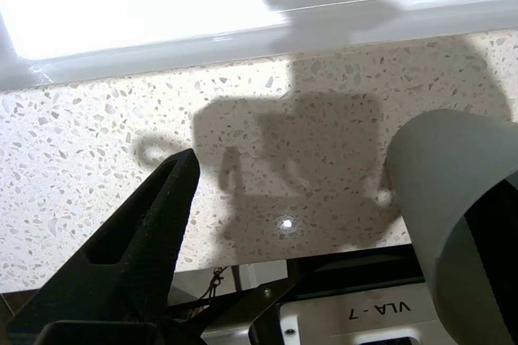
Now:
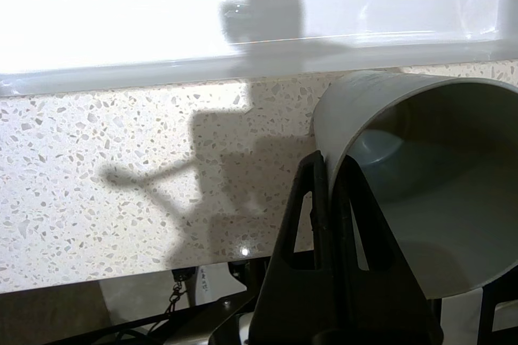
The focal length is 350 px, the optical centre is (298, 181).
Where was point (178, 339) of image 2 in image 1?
[219, 327]
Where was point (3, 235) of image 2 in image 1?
[34, 233]
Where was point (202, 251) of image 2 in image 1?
[237, 251]
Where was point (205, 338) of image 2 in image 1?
[245, 327]
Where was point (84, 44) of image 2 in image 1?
[109, 22]
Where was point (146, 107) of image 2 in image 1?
[167, 95]
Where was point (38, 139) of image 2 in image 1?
[57, 134]
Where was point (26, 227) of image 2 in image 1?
[55, 225]
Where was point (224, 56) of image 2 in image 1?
[261, 27]
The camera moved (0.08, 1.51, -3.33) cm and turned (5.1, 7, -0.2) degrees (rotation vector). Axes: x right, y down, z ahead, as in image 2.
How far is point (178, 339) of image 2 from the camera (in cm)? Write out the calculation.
Same point in image 1: (219, 327)
Lens distortion: small
Corrected for the turn = (219, 327) rotated by (-5.1, -7, 0.2) degrees = (167, 371)
Disparity in y = 371 − 339 = 32 px
Pixels from centre = 371 − 181 = 190 px
Depth = (focal length × move down − pixels from centre × move ahead) ÷ disparity = (350 × 1.51 − 190 × (-3.33)) ÷ 32 = (528.5 − (-632.7)) ÷ 32 = 1161.2 ÷ 32 = 36.3 cm
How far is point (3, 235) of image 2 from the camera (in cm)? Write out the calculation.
Same point in image 1: (34, 233)
Lens distortion: small
Corrected for the turn = (34, 233) rotated by (-5.1, -7, 0.2) degrees = (-47, 272)
Disparity in x = -47 − 3 = -50 px
Pixels from centre = -47 − 298 = -345 px
Depth = (focal length × move right − pixels from centre × move ahead) ÷ disparity = (350 × 0.08 − (-345) × (-3.33)) ÷ (-50) = (28 − 1148.85) ÷ (-50) = -1120.85 ÷ (-50) = 22.4 cm
